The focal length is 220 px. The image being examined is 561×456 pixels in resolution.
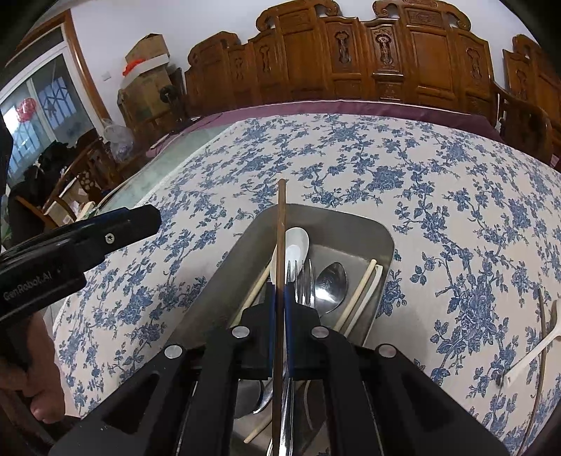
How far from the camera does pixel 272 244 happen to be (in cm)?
22.3

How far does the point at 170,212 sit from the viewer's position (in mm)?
353

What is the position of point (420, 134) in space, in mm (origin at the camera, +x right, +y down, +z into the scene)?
(285, -205, 331)

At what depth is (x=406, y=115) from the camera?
25.91 inches

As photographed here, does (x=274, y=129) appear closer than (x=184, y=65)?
Yes

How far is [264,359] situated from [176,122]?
1.851 meters

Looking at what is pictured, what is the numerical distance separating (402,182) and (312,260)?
17.1 cm

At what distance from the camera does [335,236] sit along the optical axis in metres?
0.197

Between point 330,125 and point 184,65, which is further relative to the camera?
point 184,65

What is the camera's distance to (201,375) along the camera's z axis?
0.054 metres

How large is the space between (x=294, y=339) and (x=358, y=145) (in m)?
0.366

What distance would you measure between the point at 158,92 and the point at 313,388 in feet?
6.499

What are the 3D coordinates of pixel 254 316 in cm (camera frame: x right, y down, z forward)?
(-1.1, 3.6, 9.1)

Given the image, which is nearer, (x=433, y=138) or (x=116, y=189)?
(x=433, y=138)

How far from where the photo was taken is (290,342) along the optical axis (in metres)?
0.076

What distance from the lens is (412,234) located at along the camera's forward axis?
0.654 feet

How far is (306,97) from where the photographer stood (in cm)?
102.9

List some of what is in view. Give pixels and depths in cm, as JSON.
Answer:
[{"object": "metal tray", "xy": [353, 225], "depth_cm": 17.4}, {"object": "dark wooden chopstick", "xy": [280, 246], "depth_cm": 14.0}]
